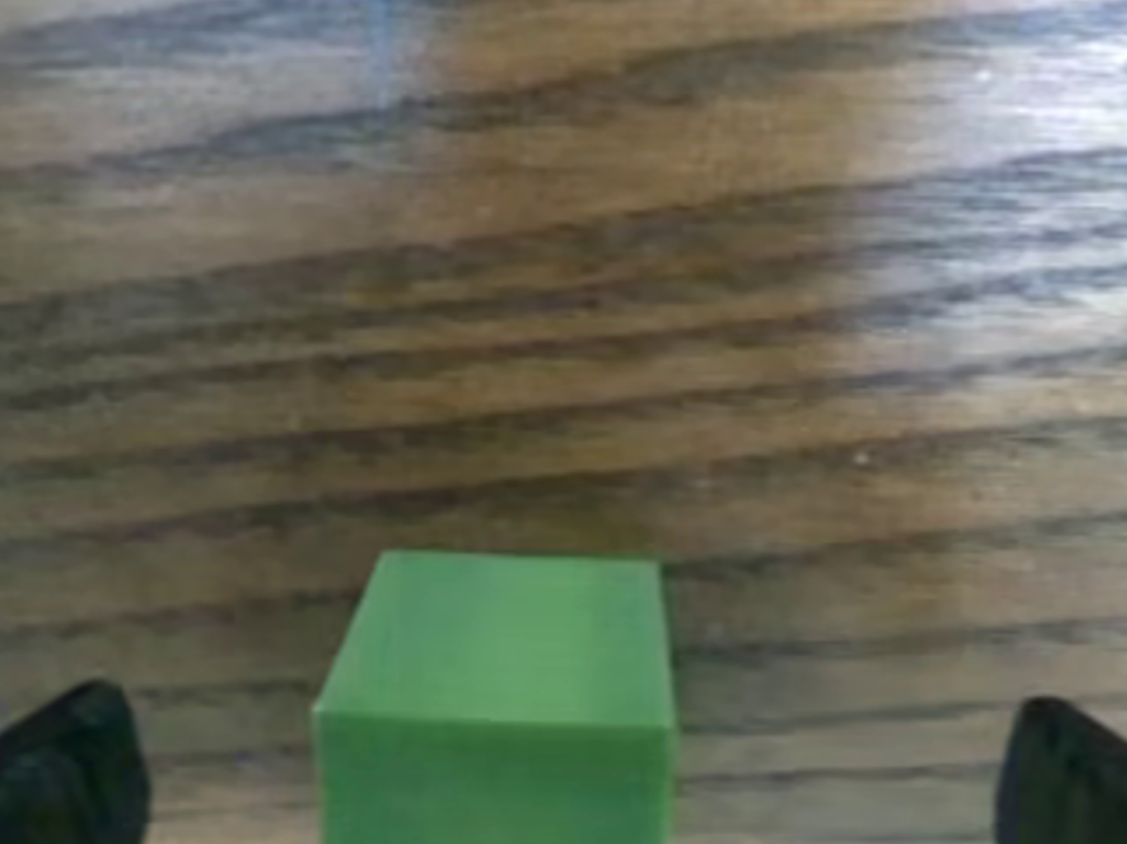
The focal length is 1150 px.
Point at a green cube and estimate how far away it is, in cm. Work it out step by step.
Position in the image: (495, 768)
Edge pixels: (318, 769), (671, 782)
Size in the image = √((671 - 318)² + (782 - 769)²) = 353 px
Physical size ≈ 2.5 cm
Distance = focal length × physical size / size in the image = 1150 × 2.5 / 353 = 8.1 cm
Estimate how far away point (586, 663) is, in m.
0.088
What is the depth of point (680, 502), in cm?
10.4
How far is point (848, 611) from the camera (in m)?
0.107
